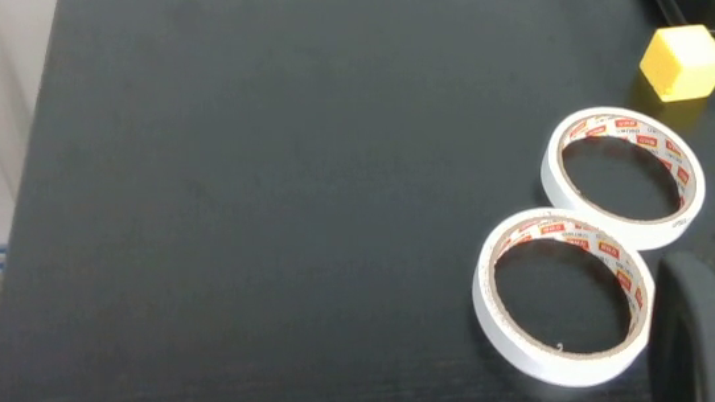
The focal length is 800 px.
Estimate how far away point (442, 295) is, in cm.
41.4
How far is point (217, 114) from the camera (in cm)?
47.9
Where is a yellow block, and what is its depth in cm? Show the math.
Pixel: (682, 65)
Opposite edges: (657, 30), (708, 95)
Size in pixels = √((708 − 657)² + (95 − 30)²) = 83 px
Actual size ≈ 5.6 cm
Distance = focal length × actual size ÷ size in pixels = 800 × 5.6 ÷ 83 = 54.0 cm
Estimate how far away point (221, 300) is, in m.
0.396
